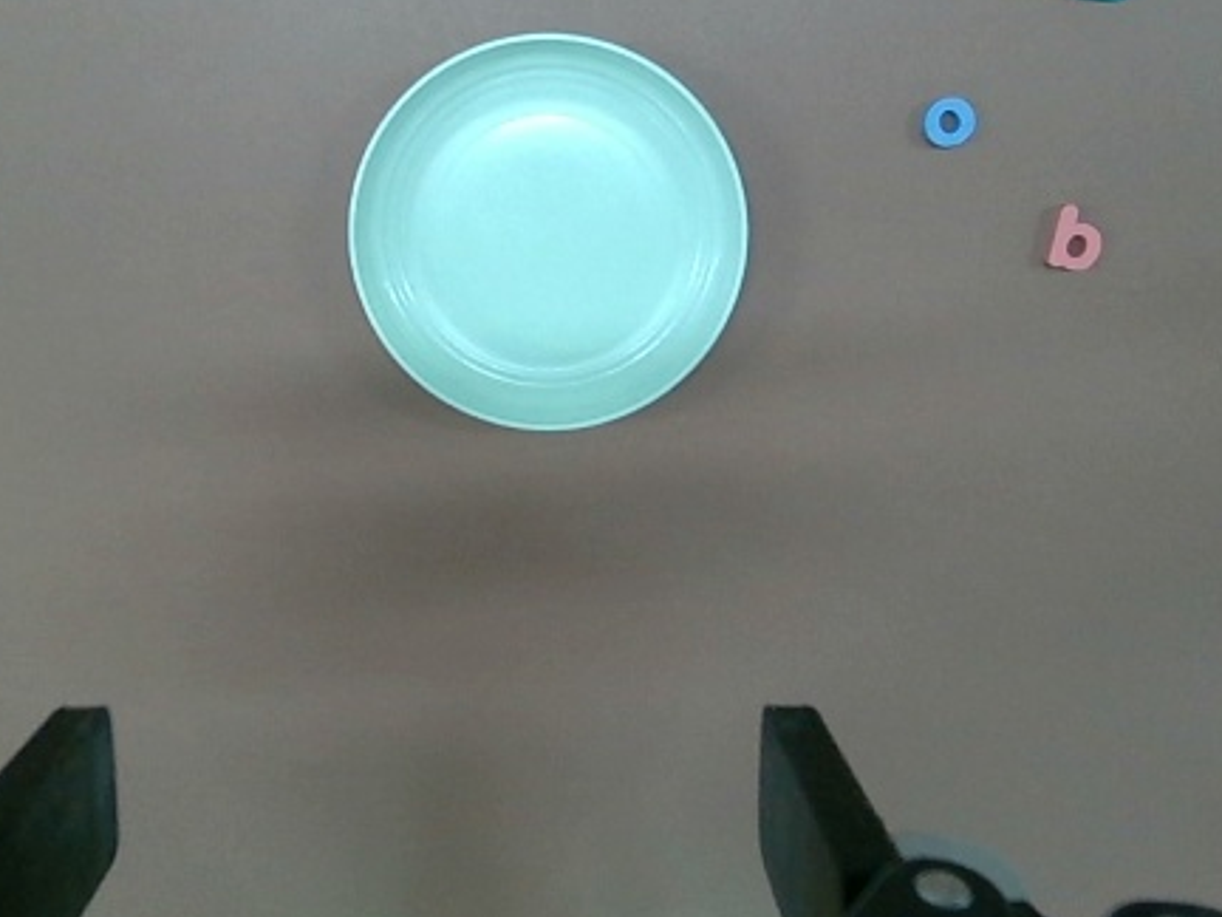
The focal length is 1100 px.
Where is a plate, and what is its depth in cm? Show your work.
Location: (547, 202)
Endpoints: (349, 232), (745, 232)
Size in pixels = 745 - 349 = 396 px
Real size ≈ 19.7 cm
Distance = focal length * real size / size in pixels = 1100 * 19.7 / 396 = 54.7 cm
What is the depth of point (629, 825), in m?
0.63
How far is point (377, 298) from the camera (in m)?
0.56
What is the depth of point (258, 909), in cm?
64.5
